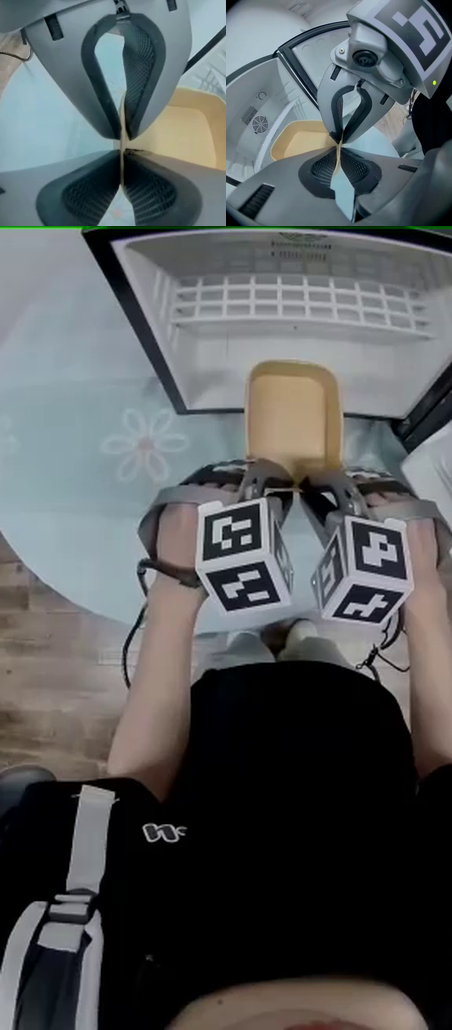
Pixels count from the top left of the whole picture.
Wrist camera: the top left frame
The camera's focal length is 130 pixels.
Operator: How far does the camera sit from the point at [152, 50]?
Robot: 0.089 m
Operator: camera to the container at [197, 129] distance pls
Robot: 0.191 m
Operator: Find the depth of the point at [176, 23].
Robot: 0.074 m
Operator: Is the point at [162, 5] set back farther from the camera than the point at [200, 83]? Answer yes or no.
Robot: no
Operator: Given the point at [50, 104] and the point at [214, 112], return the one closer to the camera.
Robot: the point at [214, 112]
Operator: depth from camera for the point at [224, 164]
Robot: 0.165 m
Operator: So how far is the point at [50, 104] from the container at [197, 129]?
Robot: 0.346 m
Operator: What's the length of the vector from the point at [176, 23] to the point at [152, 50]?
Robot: 0.028 m
